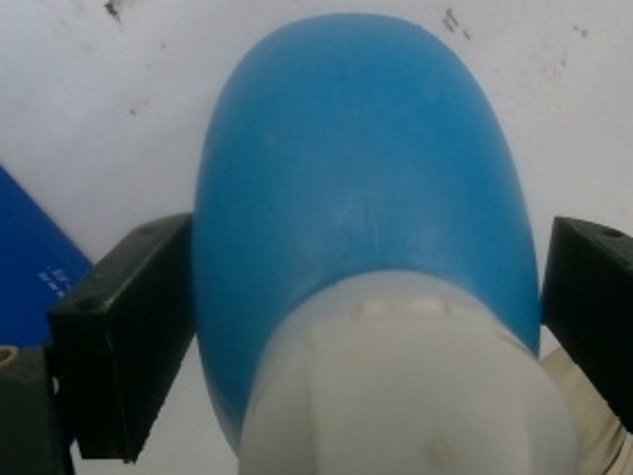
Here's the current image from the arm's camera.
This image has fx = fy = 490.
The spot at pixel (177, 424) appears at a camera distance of 0.255 metres.
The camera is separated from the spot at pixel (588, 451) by 0.375 metres.
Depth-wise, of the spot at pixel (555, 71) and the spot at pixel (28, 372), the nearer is the spot at pixel (28, 372).
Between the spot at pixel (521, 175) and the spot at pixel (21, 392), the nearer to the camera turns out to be the spot at pixel (21, 392).
